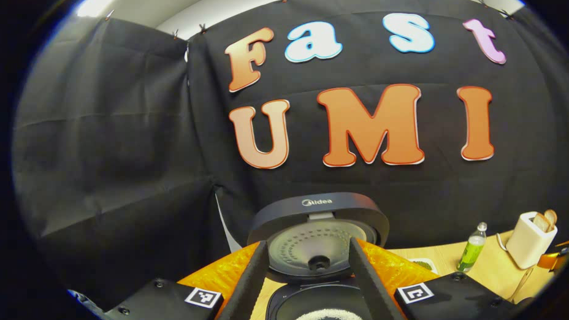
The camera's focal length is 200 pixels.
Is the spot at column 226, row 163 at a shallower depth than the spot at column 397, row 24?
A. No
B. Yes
A
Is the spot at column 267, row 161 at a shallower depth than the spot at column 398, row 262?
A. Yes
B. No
B
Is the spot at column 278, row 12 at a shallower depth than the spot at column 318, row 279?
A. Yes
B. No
B
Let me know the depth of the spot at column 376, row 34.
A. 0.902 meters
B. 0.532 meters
B
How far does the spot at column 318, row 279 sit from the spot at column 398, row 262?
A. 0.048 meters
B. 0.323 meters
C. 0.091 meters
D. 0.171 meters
B
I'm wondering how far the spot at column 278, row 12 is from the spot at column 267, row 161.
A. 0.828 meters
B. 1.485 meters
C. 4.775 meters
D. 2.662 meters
A
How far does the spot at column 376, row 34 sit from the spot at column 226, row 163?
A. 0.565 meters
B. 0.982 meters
B
